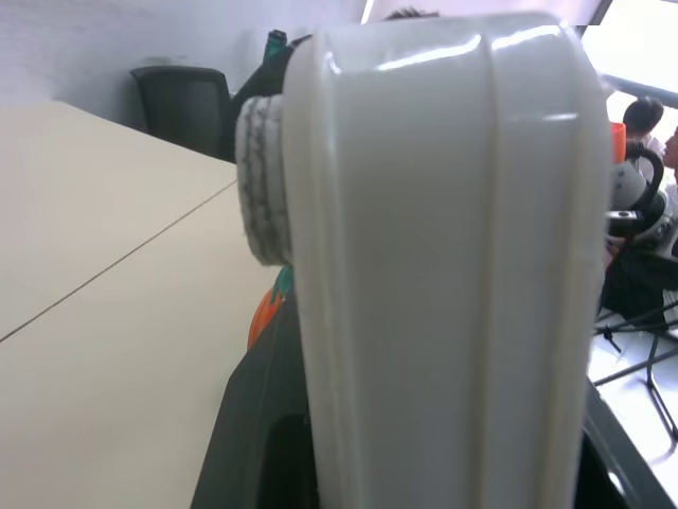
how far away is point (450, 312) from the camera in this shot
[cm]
6.4
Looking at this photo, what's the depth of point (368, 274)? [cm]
6.2
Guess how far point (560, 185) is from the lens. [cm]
5.9
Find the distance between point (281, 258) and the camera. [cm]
6.8
